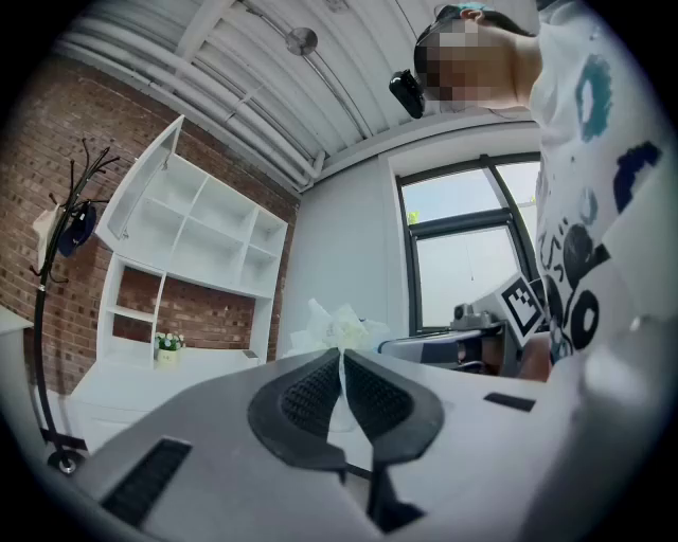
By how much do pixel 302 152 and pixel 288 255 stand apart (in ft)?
4.078

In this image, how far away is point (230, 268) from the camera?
3.308 ft

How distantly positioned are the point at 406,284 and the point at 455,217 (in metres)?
0.732

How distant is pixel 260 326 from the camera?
112.2cm

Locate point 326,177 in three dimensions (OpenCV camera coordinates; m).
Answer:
(-0.151, -1.177, 1.841)

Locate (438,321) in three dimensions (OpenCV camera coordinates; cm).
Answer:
(71.7, 36.8, 102.0)

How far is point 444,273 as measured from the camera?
3.574ft

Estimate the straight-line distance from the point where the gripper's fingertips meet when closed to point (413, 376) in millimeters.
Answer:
55

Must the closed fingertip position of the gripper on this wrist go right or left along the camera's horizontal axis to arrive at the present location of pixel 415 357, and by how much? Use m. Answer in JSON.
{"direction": "right", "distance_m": 0.066}

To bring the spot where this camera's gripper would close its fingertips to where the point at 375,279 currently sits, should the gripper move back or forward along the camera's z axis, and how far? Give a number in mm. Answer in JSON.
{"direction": "forward", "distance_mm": 979}

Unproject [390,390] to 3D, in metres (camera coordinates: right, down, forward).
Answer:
(0.023, 0.054, 0.061)

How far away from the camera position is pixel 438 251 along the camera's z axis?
1.164m

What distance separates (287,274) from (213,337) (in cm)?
90.1

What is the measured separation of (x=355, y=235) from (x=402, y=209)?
541 mm

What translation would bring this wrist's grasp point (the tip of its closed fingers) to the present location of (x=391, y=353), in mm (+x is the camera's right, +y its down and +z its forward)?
(45, 30, 36)

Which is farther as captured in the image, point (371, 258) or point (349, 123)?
point (349, 123)

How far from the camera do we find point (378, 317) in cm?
99.6

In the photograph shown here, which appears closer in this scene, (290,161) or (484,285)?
(484,285)

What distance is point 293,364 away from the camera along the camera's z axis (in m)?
0.078

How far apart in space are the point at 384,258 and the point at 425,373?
3.548 feet

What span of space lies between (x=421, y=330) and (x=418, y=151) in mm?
1610

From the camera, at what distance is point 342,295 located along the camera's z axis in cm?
119.4

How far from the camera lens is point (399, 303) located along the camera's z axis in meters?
0.935

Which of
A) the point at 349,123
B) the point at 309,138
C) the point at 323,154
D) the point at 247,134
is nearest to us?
the point at 247,134

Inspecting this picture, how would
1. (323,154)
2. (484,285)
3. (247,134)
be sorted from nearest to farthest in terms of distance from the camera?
(484,285), (247,134), (323,154)

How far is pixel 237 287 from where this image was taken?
3.022 ft

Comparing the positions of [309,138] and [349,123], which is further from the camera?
[309,138]
